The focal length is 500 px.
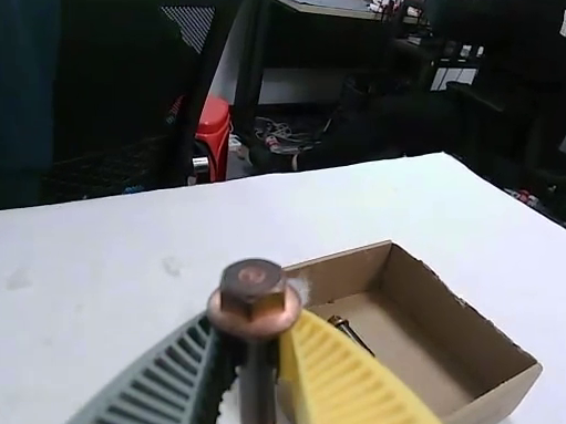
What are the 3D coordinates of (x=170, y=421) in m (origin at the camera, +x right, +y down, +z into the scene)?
(-0.019, 0.035, 0.084)

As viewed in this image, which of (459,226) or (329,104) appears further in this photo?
(329,104)

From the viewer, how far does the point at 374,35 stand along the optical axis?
2085 mm

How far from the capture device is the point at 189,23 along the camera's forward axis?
0.609m

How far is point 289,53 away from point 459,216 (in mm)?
1616

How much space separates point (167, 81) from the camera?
0.669 m

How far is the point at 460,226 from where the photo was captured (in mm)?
578

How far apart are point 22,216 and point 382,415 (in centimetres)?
43.9

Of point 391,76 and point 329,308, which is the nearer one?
point 329,308

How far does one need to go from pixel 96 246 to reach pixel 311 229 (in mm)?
206

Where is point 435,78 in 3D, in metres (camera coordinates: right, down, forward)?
(0.577, -0.506, 1.889)

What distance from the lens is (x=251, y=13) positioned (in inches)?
77.38

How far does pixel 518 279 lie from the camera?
1.665 ft

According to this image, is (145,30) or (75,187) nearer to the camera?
(145,30)

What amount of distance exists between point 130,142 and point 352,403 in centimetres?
69.4

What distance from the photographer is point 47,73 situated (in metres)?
0.468

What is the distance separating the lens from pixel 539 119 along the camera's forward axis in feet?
4.852

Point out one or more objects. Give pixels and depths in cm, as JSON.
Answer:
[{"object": "bolt", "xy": [251, 293], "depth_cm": 10.7}]
